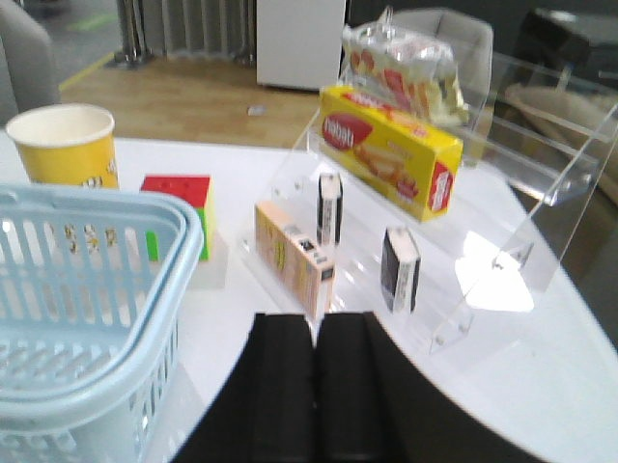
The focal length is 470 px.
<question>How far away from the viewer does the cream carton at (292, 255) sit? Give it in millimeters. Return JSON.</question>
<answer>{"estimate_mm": 566}</answer>
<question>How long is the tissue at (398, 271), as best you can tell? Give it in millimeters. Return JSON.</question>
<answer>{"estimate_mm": 86}</answer>
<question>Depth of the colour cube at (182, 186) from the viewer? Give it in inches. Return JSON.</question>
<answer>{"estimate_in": 25.3}</answer>
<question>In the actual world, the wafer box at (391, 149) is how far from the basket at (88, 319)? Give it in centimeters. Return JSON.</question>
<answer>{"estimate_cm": 36.9}</answer>
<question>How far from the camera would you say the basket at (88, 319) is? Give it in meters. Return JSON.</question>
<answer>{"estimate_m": 0.510}</answer>
